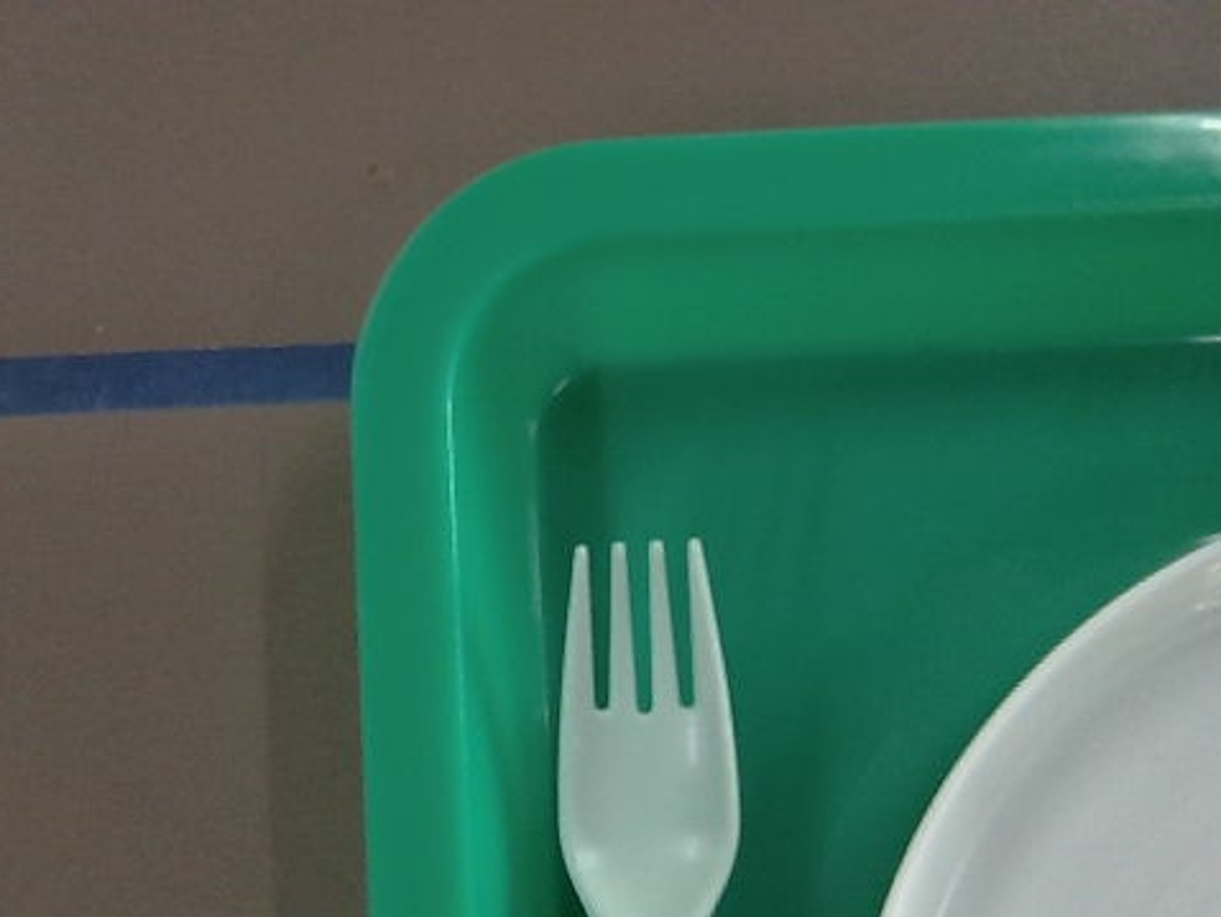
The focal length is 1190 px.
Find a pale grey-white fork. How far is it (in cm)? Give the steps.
Location: (647, 777)
Edge pixels: (578, 889), (726, 881)
Span in the image = √((726 − 578)² + (889 − 881)²) = 148 px
Real span ≈ 2.0 cm
Distance = focal length × real span / span in the image = 1190 × 2.0 / 148 = 16.1 cm
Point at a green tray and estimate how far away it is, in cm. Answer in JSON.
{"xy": [948, 376], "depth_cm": 19.3}
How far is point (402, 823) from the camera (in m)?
0.160
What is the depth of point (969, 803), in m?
0.171
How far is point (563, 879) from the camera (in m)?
0.184
